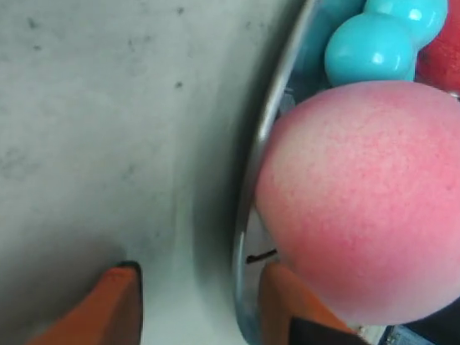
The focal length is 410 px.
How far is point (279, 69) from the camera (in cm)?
12.1
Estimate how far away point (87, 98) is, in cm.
9.1
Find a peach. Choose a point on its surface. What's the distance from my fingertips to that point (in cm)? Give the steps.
Where the fingertips would meet: at (204, 291), depth ≈ 12.0 cm
Peach: at (359, 192), depth ≈ 10.8 cm
Ahead = object depth − fingertip depth = 10.8 − 12.0 = -1.2 cm
Right of the fingertips ≈ 4.0 cm
Down from the fingertips ≈ -2.9 cm
Distance = √(ahead² + right² + down²) = √((-1.2)² + 4.0² + (-2.9)²) = 5.1 cm
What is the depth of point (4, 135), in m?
0.08
